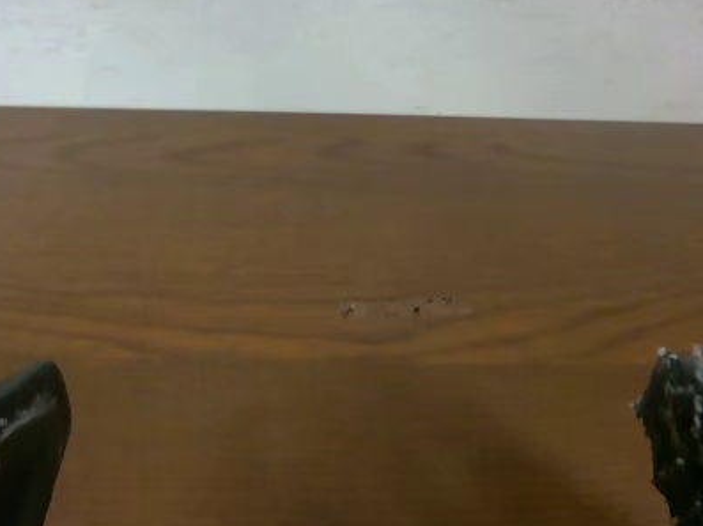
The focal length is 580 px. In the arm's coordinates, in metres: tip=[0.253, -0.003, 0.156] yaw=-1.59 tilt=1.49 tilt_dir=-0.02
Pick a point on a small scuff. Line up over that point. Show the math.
Small scuff: at (401, 307)
Where the gripper would land: below the image
Gap right in the image ~ 0.036 m
Gap up in the image ~ 0.218 m
Image right, in the arm's axes = (cos(yaw), sin(yaw)) = (cos(-1.59), sin(-1.59)) = (-0.019, -1.000)
Image up, in the arm's axes = (-sin(yaw), cos(yaw)) = (1.000, -0.019)
Move = gap right * image right + gap up * image up = 0.036 * (-0.019, -1.000) + 0.218 * (1.000, -0.019) = (0.217, -0.040) m
Goal = tip + move = (0.253, -0.003) + (0.217, -0.040) = (0.470, -0.043) m
Length of the move = sqrt(0.217**2 + (-0.040)**2) = 0.221 m
Lined up before the move (within 0.02 m)? 0.221 >= 0.02, so no
